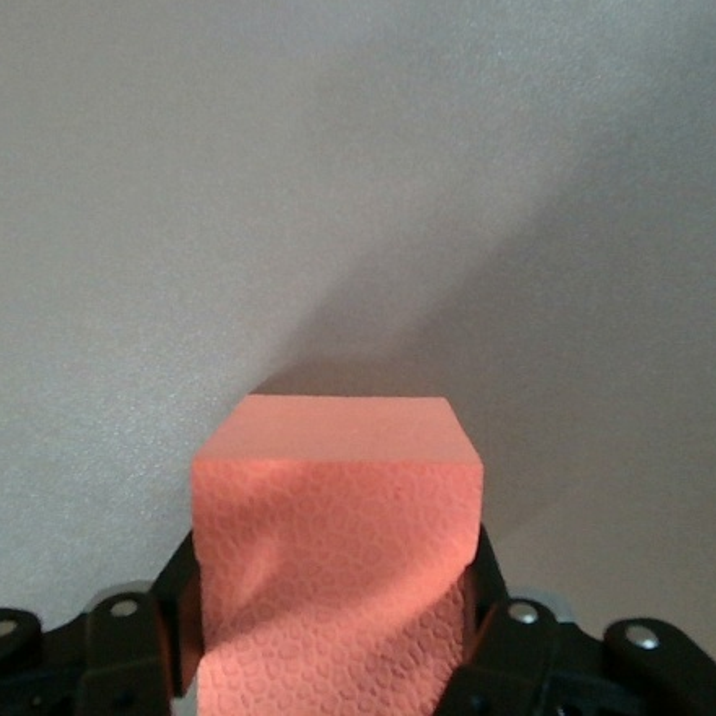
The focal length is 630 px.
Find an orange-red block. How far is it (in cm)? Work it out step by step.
Position in the image: (336, 505)
Edges: (199, 555), (472, 555)
Size in pixels = 472 - 199 = 273 px
Real size ≈ 5.7 cm
Depth = focal length × real size / size in pixels = 630 × 5.7 / 273 = 13.2 cm
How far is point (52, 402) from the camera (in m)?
0.187
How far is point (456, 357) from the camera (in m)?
0.185
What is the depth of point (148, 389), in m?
0.187
